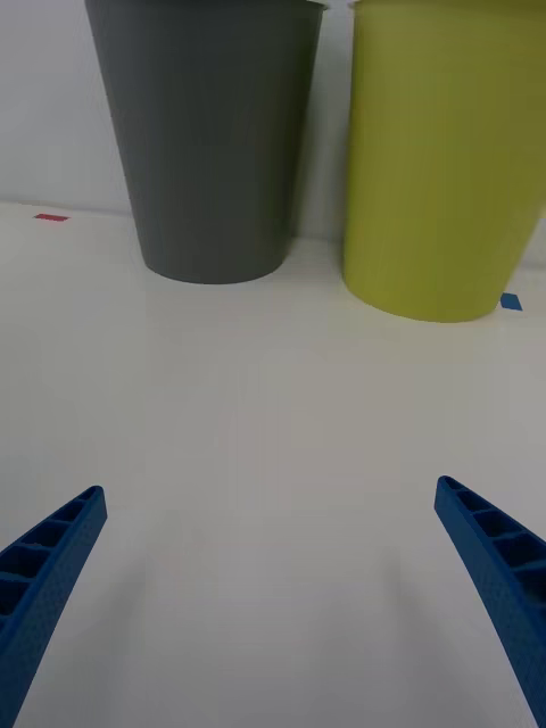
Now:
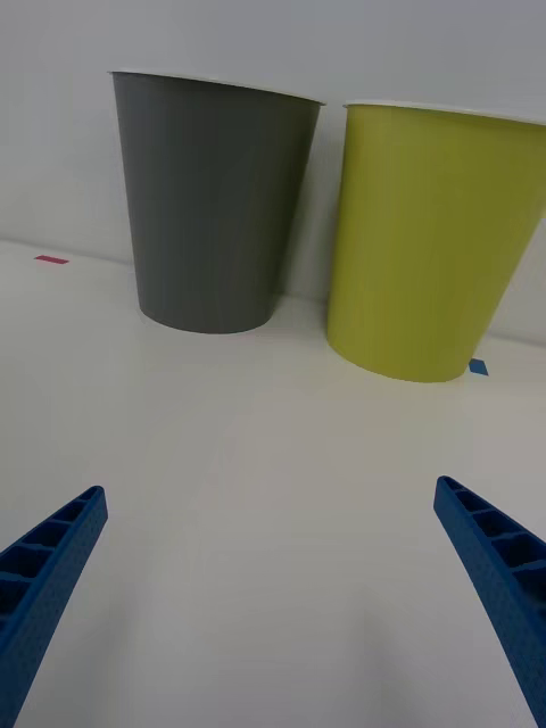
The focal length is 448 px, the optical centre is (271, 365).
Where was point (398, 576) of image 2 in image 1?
[428, 540]
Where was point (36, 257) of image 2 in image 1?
[35, 216]
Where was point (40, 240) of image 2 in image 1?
[36, 197]
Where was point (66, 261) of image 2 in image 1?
[65, 217]
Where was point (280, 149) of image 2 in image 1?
[278, 67]
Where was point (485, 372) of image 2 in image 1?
[518, 307]
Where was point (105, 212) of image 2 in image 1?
[99, 160]
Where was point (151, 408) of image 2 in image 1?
[159, 372]
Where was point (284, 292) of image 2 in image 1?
[297, 234]
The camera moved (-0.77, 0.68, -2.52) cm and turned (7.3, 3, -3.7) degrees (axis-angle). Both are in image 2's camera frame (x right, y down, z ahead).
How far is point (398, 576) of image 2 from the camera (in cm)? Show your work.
Match in image 1: (428, 540)
Lens distortion: small
Without the rotation = (428, 540) rotated by (-7.3, -3, 3.7) degrees = (397, 616)
Disparity in y = 616 - 576 = 40 px
Pixels from centre = 616 - 365 = 251 px
Depth = (focal length × move down - pixels from centre × move ahead) / disparity = (448 × 0.68 - 251 × (-2.52)) / 40 = (304.64 - (-632.52)) / 40 = 937.16 / 40 = 23.4 cm
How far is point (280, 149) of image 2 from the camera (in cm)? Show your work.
Match in image 1: (278, 67)
Lens distortion: small
Without the rotation = (278, 67) rotated by (-7.3, -3, 3.7) degrees = (271, 144)
Disparity in x = 271 - 280 = -9 px, too small to triangulate
Depth by eye ≈ 39.2 cm
